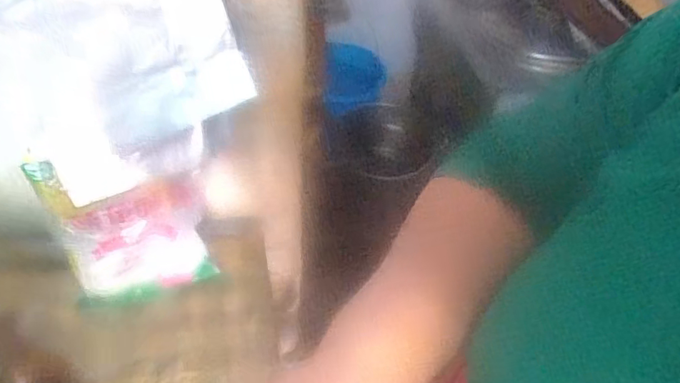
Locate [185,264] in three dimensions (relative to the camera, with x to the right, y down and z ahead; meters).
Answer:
(-0.214, 0.100, 0.733)

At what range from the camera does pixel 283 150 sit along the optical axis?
0.802 meters

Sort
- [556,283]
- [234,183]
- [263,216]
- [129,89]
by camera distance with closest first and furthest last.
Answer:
[556,283], [129,89], [234,183], [263,216]

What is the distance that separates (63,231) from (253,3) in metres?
0.353

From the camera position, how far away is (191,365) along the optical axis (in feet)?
2.239

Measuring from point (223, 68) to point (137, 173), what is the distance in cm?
15.4

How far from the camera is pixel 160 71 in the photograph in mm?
536

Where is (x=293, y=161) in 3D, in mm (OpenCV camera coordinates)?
(-73, -47, 832)

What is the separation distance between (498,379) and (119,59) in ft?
1.432

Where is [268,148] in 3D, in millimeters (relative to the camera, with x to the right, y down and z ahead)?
(-107, -63, 787)

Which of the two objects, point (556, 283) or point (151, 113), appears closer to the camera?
point (556, 283)

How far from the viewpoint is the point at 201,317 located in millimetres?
719

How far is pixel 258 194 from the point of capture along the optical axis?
0.840 meters

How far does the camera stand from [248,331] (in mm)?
712

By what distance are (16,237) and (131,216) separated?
0.227m

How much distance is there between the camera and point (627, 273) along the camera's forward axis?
233 millimetres

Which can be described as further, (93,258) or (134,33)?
(93,258)

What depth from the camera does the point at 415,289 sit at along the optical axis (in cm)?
31.2

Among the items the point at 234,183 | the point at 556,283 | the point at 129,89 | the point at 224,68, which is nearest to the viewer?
the point at 556,283

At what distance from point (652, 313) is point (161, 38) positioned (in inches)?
18.76

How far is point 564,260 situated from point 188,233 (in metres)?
0.553

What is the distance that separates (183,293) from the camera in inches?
29.23

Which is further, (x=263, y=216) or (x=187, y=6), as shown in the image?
(x=263, y=216)
